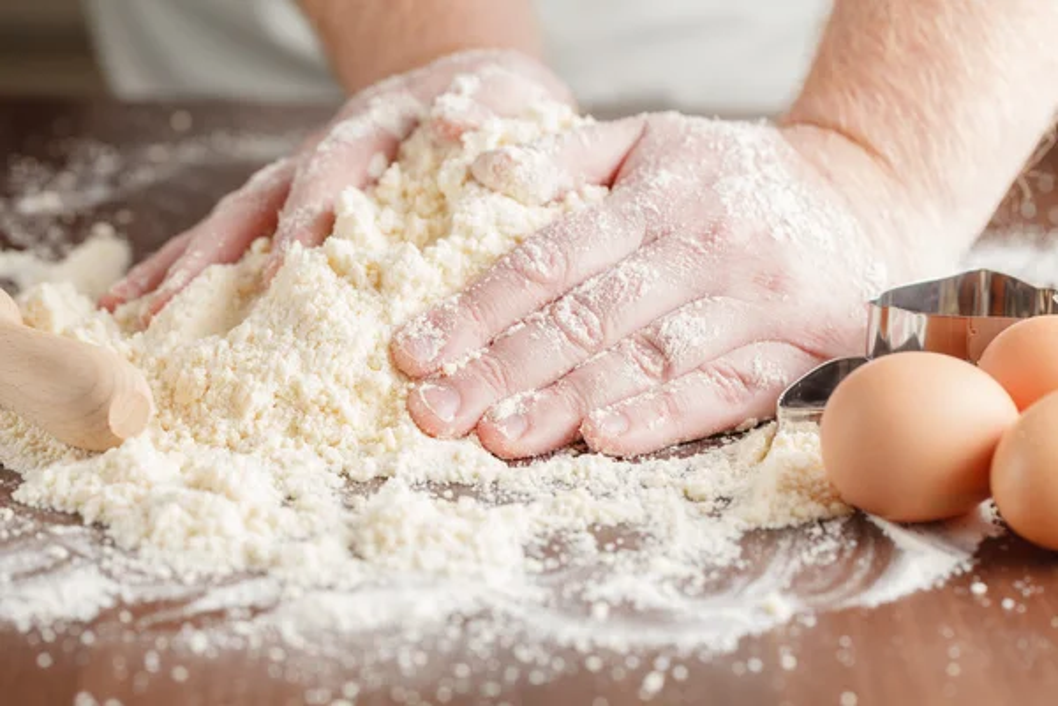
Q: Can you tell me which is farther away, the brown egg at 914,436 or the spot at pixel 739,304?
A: The farther one is the spot at pixel 739,304.
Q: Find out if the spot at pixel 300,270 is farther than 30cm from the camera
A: yep
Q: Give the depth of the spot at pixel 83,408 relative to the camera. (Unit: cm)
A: Its depth is about 58.7cm.
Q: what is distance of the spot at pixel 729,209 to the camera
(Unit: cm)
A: The camera is 66.1cm from the spot at pixel 729,209.
